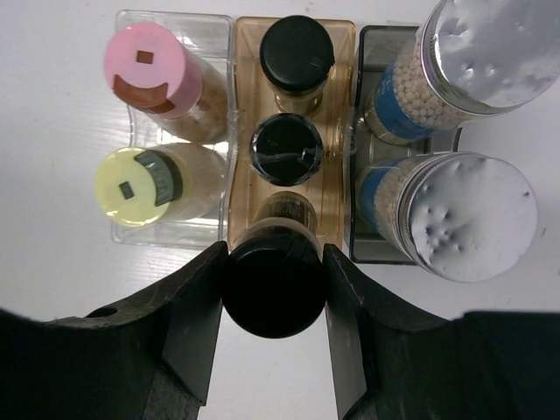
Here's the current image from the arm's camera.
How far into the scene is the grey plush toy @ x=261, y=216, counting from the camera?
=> No grey plush toy in this image
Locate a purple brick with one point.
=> Purple brick not found
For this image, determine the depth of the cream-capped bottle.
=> About 0.191 m
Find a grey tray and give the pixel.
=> x=372, y=39
